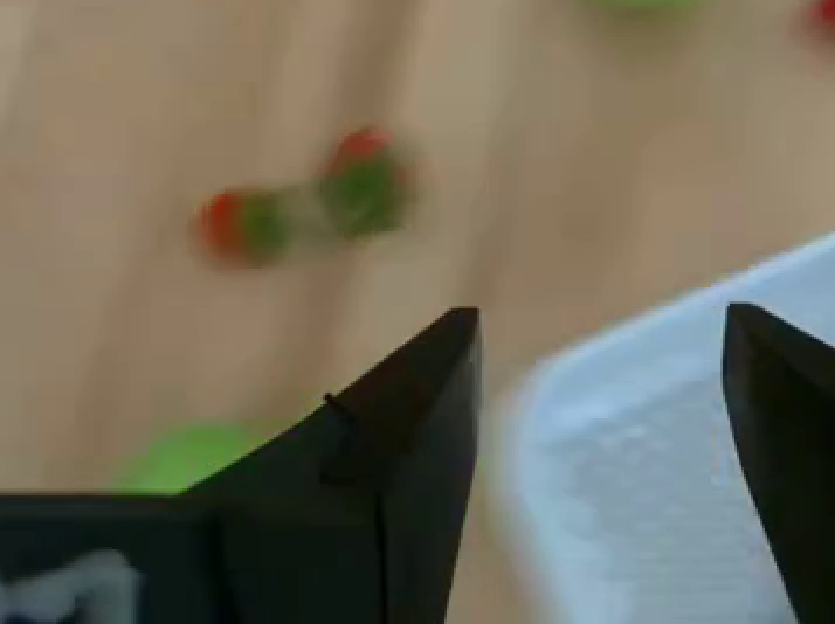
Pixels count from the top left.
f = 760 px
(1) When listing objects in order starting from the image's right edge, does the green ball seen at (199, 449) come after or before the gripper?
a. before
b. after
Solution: b
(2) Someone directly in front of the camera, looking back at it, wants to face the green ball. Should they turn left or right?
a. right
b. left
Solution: a
